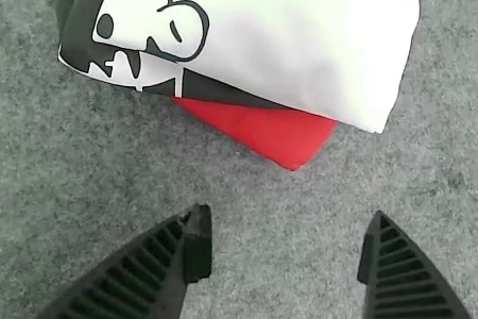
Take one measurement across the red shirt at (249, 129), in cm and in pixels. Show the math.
Actual span ≈ 7.1 cm
Edge pixels: (194, 115), (321, 147)
Span in the image = √((321 − 194)² + (147 − 115)²) = 131 px
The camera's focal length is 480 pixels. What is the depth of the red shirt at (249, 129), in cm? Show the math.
Depth = focal length × actual span / span in the image = 480 × 7.1 / 131 = 26.0 cm
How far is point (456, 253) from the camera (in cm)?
31.8
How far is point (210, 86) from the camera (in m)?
0.235
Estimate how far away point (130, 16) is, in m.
0.211
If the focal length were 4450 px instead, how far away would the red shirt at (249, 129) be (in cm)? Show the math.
Depth = focal length × actual span / span in the image = 4450 × 7.1 / 131 = 241.2 cm
